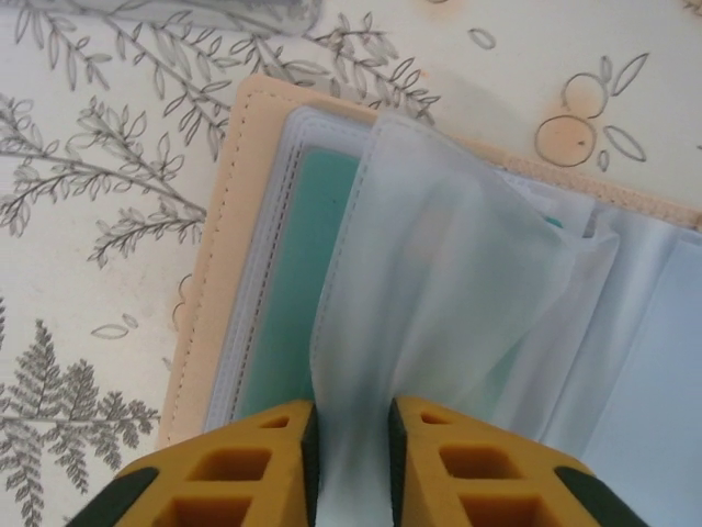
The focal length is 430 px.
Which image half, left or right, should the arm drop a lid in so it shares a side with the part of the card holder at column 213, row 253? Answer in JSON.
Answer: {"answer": "left"}
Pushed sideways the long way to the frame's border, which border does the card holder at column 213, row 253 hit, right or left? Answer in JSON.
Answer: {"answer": "right"}
